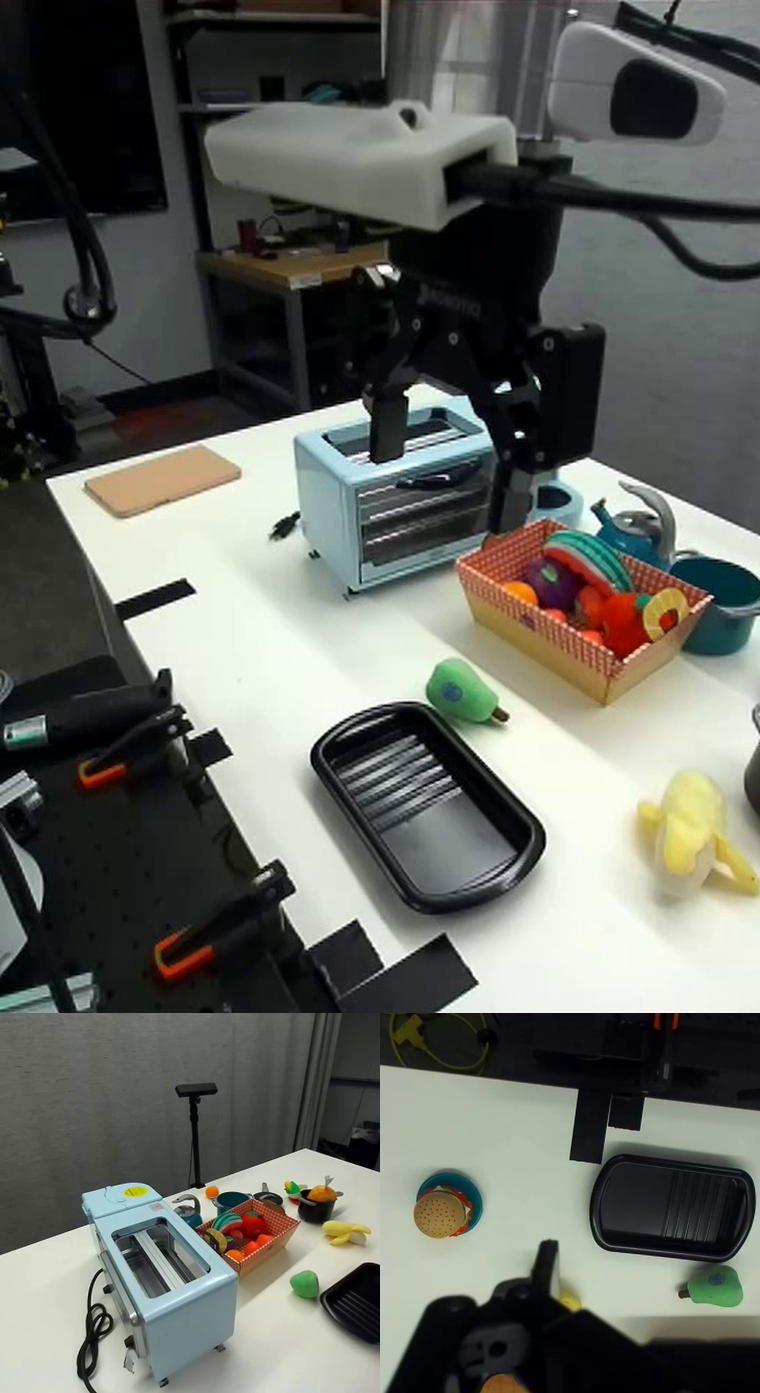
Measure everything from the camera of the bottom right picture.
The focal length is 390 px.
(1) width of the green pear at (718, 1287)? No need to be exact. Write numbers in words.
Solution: eight centimetres
